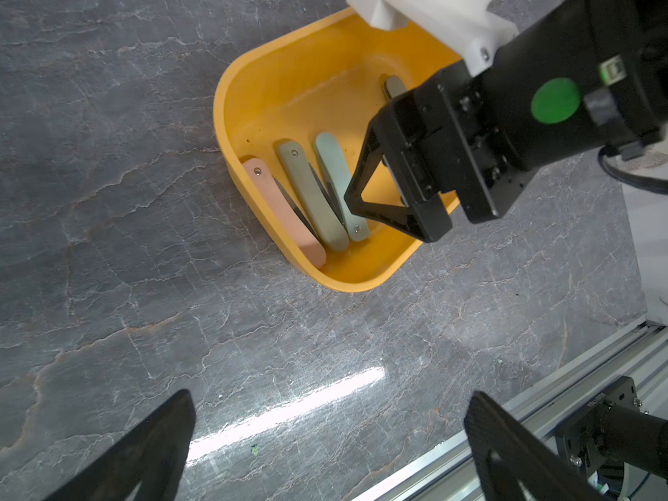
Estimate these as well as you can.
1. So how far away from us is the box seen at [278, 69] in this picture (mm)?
204 millimeters
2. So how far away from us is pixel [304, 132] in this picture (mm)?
252 millimeters
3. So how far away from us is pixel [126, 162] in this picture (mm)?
192 millimeters
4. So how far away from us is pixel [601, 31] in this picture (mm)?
96 millimeters
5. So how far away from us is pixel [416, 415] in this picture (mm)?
283 millimeters
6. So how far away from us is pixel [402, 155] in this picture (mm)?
137 millimeters
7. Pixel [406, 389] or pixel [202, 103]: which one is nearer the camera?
pixel [202, 103]
